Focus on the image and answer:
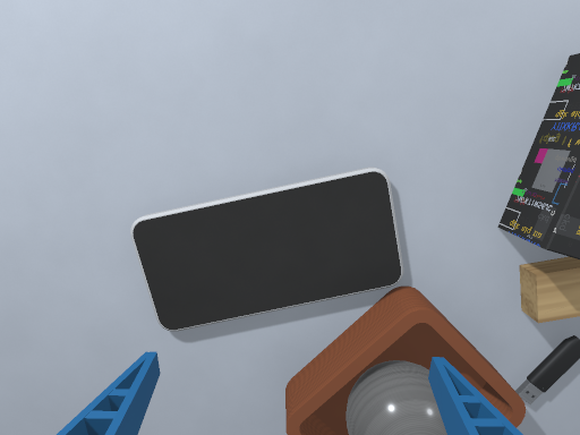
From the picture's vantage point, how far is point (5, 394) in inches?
10.50

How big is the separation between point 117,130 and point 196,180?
2.04 inches

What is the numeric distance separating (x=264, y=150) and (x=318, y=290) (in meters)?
0.09

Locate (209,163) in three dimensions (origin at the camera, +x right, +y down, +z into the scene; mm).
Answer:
(-47, -31, 237)

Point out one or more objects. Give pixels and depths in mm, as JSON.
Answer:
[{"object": "tray", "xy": [369, 344], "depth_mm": 229}, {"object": "block", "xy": [551, 289], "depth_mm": 241}, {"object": "ball", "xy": [393, 402], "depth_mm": 214}, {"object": "phone", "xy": [270, 249], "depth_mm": 241}, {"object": "plug", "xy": [551, 369], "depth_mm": 264}]

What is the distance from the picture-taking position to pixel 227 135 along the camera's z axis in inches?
9.20

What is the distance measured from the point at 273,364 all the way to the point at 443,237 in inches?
5.30

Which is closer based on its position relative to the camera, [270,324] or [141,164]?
[141,164]

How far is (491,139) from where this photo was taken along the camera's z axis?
238mm

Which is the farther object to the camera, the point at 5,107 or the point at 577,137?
the point at 5,107

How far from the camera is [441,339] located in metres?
0.26

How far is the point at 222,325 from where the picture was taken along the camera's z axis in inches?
10.23

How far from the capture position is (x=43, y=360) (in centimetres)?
26.2

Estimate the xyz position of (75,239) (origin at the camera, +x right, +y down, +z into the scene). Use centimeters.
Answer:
(-12.8, 1.3, 24.5)

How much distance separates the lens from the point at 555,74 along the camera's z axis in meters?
0.23

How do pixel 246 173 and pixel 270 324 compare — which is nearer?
pixel 246 173

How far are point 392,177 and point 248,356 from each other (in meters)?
0.14

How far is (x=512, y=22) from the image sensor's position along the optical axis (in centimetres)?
22.4
